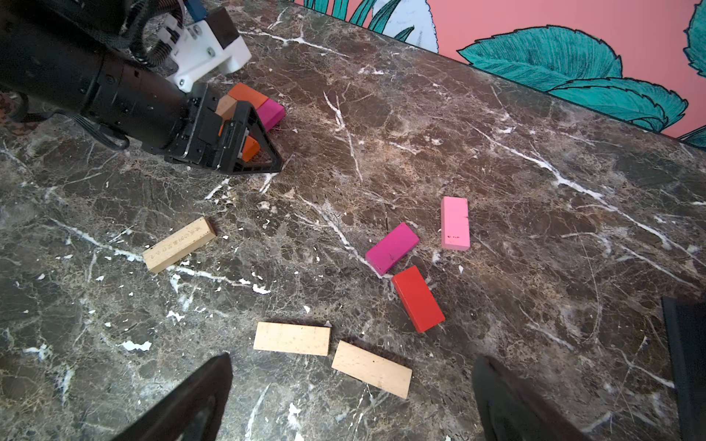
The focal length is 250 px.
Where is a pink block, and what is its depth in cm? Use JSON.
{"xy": [455, 228], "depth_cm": 29.4}
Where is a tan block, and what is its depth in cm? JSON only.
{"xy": [292, 338], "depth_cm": 25.0}
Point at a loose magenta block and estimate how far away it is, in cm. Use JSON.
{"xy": [392, 248], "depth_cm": 28.6}
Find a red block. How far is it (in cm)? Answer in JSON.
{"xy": [418, 298], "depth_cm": 26.4}
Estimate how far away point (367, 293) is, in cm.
28.1
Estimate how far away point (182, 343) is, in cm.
26.2
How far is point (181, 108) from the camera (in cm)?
22.0
